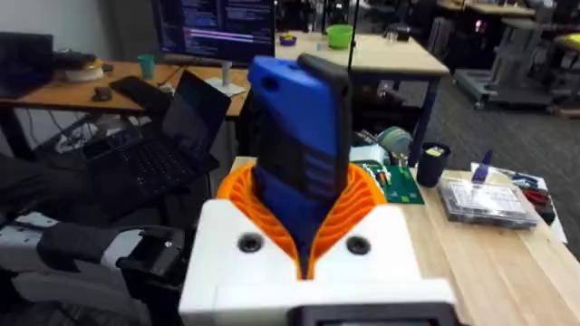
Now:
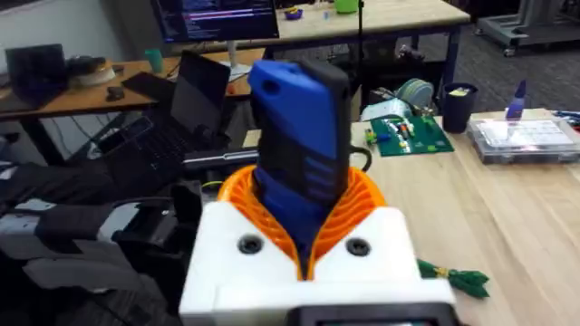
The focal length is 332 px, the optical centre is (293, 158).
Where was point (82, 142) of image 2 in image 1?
[51, 133]
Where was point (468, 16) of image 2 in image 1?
[447, 70]
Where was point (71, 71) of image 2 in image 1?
[57, 64]
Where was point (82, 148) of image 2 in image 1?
[51, 138]
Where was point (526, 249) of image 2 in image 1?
[477, 306]
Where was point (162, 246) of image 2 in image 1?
[162, 277]
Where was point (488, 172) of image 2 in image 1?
[451, 229]
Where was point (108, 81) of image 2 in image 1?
[95, 80]
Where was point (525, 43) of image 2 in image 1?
[493, 99]
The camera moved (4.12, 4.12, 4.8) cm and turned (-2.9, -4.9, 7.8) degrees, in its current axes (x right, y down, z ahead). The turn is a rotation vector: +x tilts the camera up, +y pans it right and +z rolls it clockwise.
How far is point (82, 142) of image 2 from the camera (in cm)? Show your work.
In image 1: (51, 133)
Lens distortion: small
With the camera's turn undone = (51, 133) rotated by (2.9, 4.9, -7.8) degrees = (89, 147)
Shift in x = 89 - 82 = 7 px, too small to triangulate
Depth by eye ~ 271.4 cm
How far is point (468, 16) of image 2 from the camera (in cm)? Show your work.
In image 1: (447, 70)
Lens distortion: small
With the camera's turn undone = (447, 70) rotated by (2.9, 4.9, -7.8) degrees = (470, 24)
Shift in y = 24 - 16 = 8 px, too small to triangulate
Depth by eye ~ 216.9 cm
